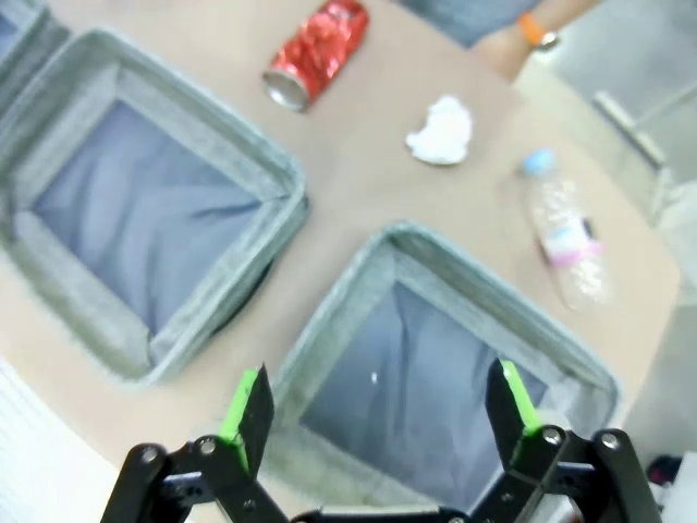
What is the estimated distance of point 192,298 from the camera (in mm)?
340

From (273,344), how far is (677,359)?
199.4 centimetres

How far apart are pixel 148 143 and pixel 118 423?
10.86 inches

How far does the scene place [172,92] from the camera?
0.326m

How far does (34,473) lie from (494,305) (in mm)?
521

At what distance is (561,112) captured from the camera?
141.9 cm

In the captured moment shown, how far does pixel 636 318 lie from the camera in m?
0.402

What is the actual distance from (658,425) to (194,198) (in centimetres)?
207.0

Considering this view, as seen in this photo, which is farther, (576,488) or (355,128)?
(355,128)

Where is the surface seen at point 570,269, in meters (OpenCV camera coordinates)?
(0.223, 0.000, 0.360)

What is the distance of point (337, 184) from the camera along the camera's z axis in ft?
1.217

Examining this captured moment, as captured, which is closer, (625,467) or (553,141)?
(625,467)

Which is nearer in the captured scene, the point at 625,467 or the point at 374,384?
the point at 625,467

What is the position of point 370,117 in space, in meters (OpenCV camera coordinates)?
(0.023, -0.152, 0.381)

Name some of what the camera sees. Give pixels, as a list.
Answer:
- clear plastic bottle [561, 229]

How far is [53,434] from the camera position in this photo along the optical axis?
31.6 cm

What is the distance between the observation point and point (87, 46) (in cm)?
28.6

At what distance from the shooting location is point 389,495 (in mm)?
342
